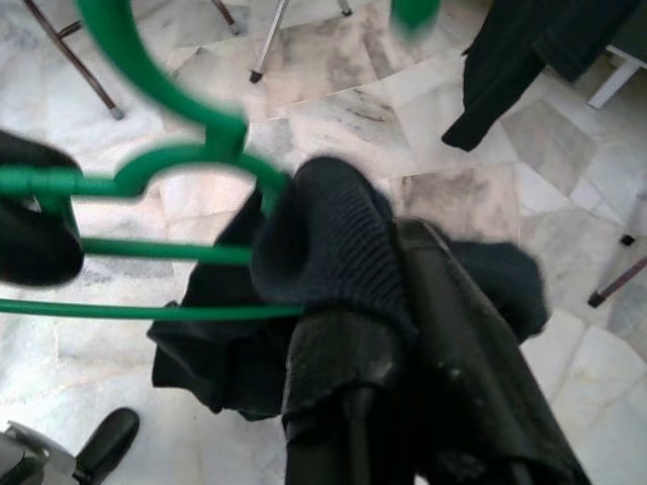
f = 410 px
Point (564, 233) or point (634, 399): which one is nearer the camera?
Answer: point (634, 399)
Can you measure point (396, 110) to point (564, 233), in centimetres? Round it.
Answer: 54 cm
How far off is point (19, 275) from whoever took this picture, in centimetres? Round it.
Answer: 11 cm
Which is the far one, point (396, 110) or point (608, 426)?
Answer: point (396, 110)
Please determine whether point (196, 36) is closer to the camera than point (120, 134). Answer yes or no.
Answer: no
